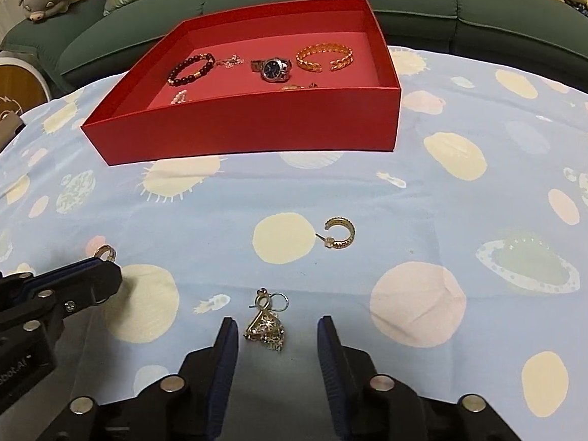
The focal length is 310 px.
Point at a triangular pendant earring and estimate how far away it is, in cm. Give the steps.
Location: (267, 326)
Endpoints: (262, 344), (273, 292)
Size in pixels = √((273 − 262)² + (344 − 292)²) = 53 px
True size ≈ 2.6 cm
Distance from the camera = focal length × true size / size in pixels = 310 × 2.6 / 53 = 15.2 cm
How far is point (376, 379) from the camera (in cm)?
7.7
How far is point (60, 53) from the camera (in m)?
0.869
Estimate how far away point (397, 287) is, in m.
0.143
